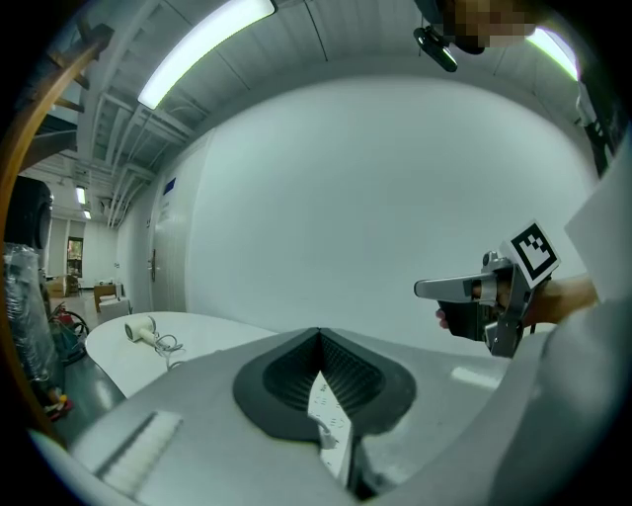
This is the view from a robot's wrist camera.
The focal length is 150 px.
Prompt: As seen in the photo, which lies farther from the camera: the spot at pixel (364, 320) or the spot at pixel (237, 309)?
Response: spot at pixel (237, 309)

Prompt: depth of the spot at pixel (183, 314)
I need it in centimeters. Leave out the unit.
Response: 59.7

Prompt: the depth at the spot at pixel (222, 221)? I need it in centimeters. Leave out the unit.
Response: 70.6

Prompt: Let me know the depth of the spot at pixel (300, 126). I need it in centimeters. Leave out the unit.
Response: 60.4

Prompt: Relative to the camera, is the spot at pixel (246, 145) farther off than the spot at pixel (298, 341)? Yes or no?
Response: yes

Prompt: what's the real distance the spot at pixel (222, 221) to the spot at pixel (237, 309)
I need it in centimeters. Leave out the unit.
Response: 45.8

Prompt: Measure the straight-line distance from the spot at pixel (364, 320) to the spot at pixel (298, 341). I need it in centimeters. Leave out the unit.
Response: 46.6

